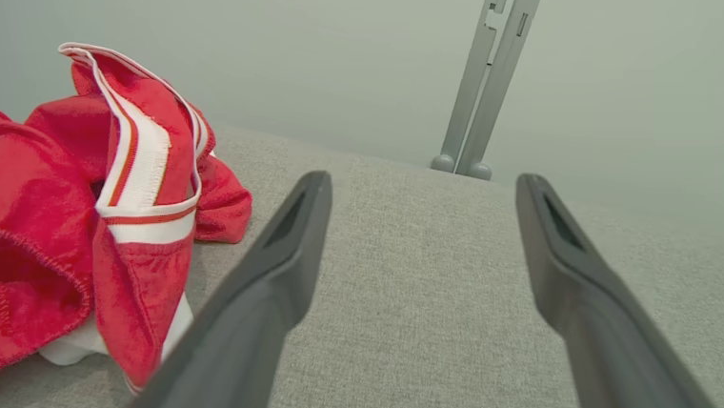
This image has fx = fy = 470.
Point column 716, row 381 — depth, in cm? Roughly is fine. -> Point column 716, row 381 sits about 29 centimeters away.
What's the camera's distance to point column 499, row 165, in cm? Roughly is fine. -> It's 81 centimeters away.
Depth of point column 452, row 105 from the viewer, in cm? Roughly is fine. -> Depth: 76 centimeters.
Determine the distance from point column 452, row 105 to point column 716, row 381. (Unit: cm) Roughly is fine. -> ~55 centimeters
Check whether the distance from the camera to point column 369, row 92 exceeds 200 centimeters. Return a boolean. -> False
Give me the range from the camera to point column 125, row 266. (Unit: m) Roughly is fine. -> Its depth is about 0.22 meters.
